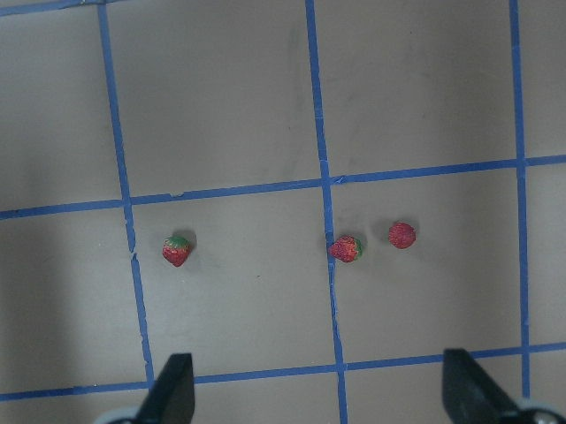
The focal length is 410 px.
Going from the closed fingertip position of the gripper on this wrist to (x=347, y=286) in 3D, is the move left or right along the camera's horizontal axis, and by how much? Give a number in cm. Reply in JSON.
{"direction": "right", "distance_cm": 6.6}

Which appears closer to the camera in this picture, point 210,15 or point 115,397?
point 210,15

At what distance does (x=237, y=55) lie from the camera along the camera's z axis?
476 millimetres

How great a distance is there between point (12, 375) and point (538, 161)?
708 millimetres

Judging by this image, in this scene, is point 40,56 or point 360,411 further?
point 360,411

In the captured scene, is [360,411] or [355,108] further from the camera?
[360,411]

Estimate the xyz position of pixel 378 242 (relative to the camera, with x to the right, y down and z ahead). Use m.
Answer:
(0.115, 0.036, 0.503)

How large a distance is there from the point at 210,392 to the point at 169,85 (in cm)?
38.6

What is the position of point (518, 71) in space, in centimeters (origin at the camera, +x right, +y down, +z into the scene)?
(27.3, -16.6, 47.6)

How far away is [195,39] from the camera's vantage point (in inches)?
18.65

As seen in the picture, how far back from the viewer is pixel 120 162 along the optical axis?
1.613 feet

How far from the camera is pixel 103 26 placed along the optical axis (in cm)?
47.3

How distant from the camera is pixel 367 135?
1.597 feet

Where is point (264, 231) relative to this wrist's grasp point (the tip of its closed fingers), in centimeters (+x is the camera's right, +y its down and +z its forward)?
(-3.6, -3.5, 34.1)

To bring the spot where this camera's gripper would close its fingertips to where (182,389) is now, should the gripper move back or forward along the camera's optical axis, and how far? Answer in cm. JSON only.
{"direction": "back", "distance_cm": 2.9}

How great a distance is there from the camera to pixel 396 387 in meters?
0.53

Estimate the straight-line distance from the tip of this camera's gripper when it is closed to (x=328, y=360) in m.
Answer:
0.39

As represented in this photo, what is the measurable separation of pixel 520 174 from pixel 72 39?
0.55 m

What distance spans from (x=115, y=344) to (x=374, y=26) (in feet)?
1.64

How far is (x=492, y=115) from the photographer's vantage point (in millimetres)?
483

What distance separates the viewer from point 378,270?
507 millimetres

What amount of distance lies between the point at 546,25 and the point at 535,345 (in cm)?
38.8

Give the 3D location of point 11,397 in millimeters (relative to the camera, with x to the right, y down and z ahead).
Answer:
(-355, 240, 530)

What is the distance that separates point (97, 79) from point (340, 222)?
1.094 feet

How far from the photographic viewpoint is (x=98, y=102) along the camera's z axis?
1.585 ft
